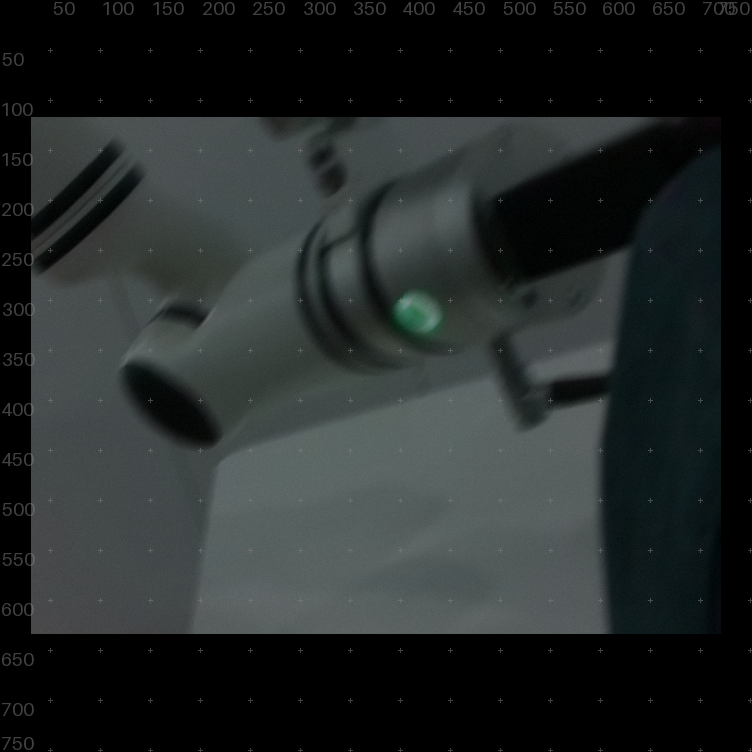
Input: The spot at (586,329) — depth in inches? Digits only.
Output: 60.1
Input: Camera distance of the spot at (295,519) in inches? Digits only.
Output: 23.2
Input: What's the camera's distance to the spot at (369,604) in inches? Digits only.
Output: 18.9
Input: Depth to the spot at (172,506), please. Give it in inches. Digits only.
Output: 63.3
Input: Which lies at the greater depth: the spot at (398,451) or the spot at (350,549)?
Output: spot at (398,451)
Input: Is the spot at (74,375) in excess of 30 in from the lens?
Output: yes
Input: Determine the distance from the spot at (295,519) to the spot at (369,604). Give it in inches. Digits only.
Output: 4.7
